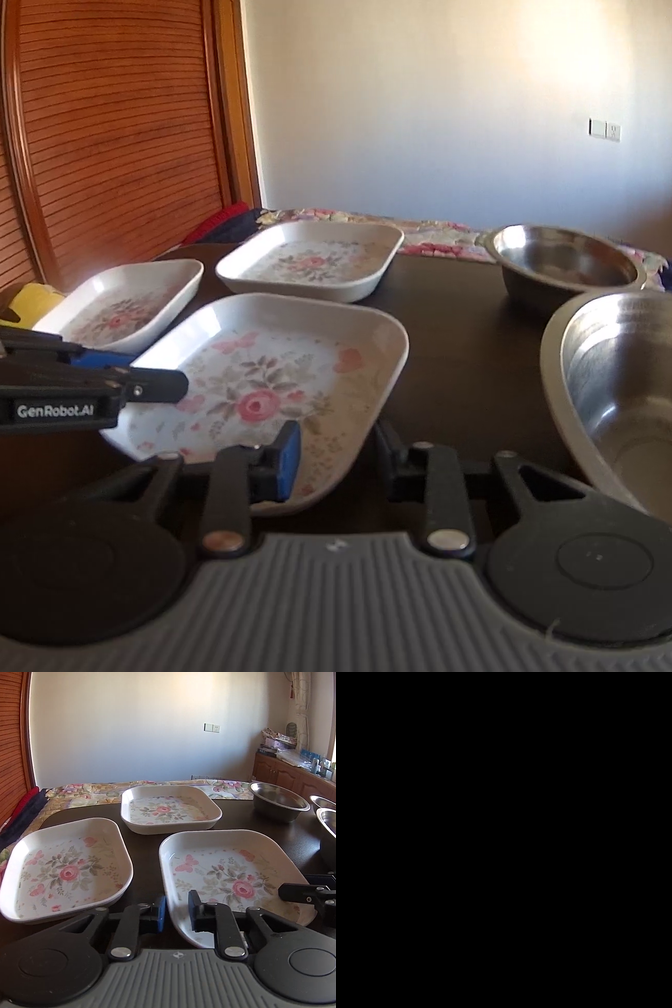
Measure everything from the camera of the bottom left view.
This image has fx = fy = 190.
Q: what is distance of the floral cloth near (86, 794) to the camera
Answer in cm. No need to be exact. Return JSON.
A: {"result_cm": 106}
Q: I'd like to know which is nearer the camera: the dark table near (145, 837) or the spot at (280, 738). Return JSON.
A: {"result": "dark table near (145, 837)"}
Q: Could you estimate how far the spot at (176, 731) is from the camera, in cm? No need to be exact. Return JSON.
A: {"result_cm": 171}
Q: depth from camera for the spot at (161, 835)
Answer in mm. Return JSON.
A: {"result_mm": 252}
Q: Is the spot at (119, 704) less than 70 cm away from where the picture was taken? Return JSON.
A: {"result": false}
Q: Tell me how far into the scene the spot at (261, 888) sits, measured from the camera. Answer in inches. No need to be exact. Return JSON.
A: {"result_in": 7}
